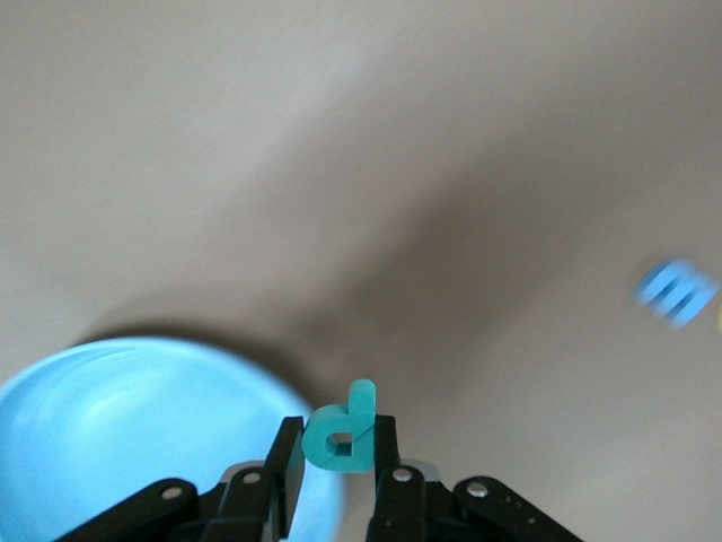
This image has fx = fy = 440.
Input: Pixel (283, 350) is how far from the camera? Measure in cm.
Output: 24.3 cm.
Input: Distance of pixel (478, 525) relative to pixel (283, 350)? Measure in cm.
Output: 16.0 cm.
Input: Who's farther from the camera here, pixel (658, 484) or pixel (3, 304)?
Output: Pixel (658, 484).
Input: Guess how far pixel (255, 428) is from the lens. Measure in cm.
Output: 24.8 cm.
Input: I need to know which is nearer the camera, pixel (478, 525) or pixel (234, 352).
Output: Pixel (478, 525).
